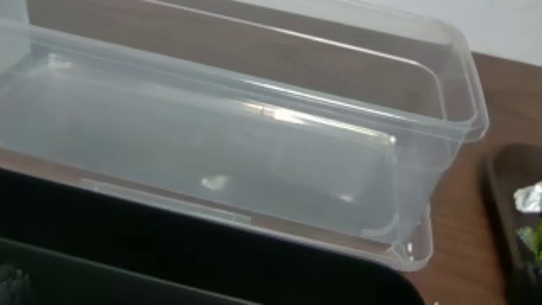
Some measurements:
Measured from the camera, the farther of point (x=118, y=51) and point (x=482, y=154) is point (x=482, y=154).
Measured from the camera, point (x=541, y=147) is four hundred forty-one millimetres away.
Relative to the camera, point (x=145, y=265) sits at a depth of two hundred ninety-one millimetres.
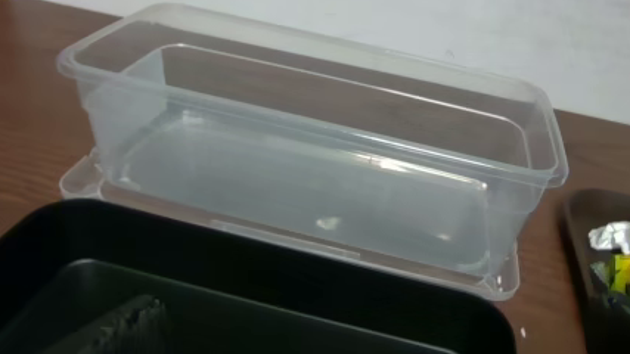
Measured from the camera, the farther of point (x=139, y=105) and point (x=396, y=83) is point (x=396, y=83).
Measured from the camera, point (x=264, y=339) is two hundred seventy-nine millimetres away.
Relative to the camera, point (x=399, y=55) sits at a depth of three hundred seventy millimetres.
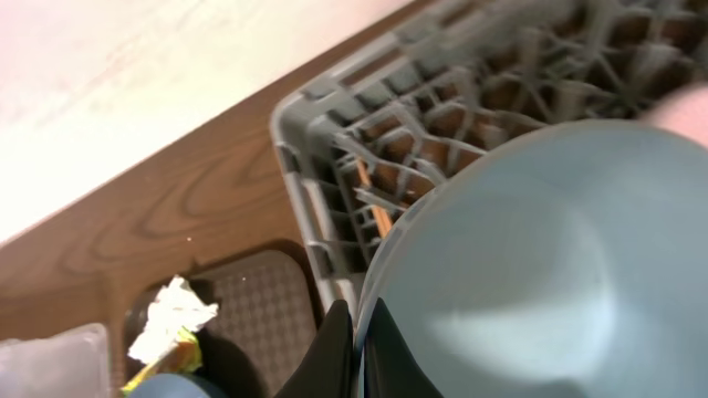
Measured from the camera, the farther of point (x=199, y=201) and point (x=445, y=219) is point (x=199, y=201).
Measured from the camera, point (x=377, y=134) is three hundred seventy-five millimetres away.
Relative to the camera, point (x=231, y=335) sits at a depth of four hundred twenty-four millimetres.
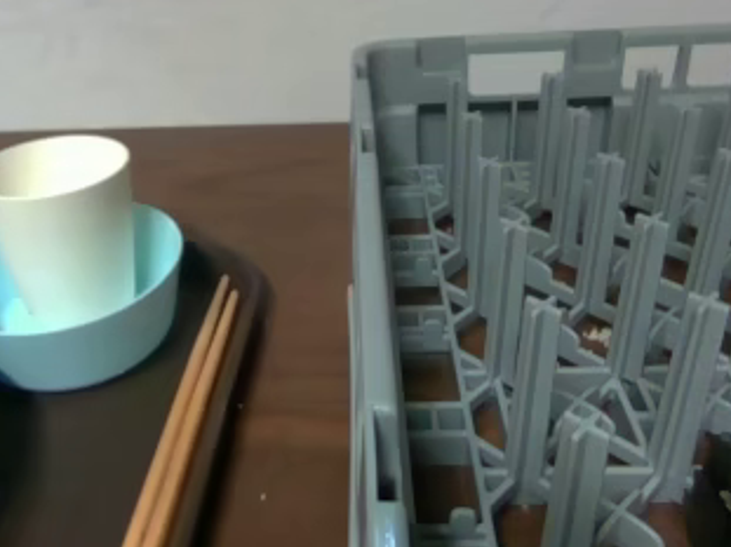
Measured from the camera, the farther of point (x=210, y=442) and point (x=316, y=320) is point (x=316, y=320).
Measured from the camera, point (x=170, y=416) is three hundred thirty-four millimetres away.
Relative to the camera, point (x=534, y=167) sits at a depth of four hundred ninety-seven millimetres.
